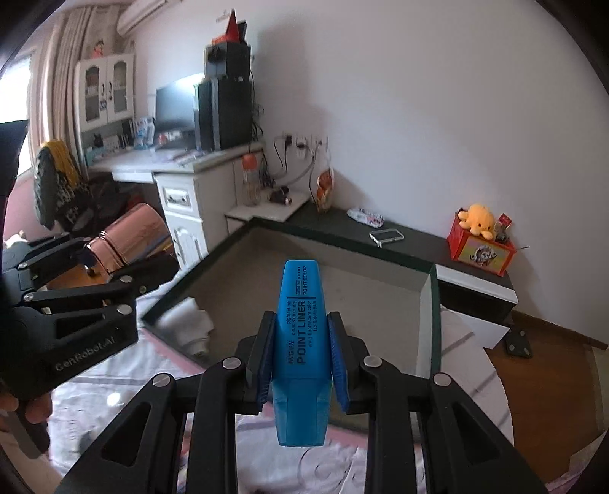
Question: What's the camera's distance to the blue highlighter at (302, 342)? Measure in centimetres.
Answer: Maybe 9.5 cm.

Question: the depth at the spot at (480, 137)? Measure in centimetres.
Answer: I'd estimate 72.3 cm.

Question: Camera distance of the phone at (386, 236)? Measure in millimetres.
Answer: The camera is 1020 mm from the phone at (386, 236).

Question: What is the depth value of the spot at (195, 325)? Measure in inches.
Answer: Estimated at 7.9 in.

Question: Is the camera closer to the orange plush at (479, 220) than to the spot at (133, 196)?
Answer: yes

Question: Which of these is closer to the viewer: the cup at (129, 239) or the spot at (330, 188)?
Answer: The nearer one is the cup at (129, 239).

